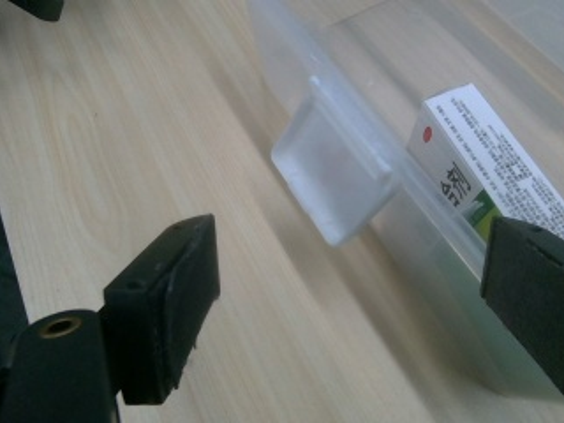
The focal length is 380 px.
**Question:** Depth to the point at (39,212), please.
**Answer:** About 279 millimetres

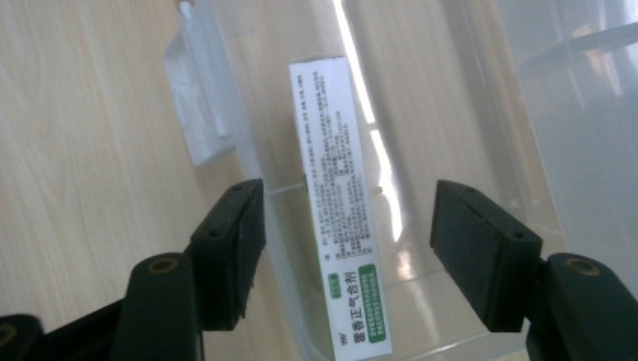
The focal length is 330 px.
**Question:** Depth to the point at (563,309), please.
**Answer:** About 61 millimetres

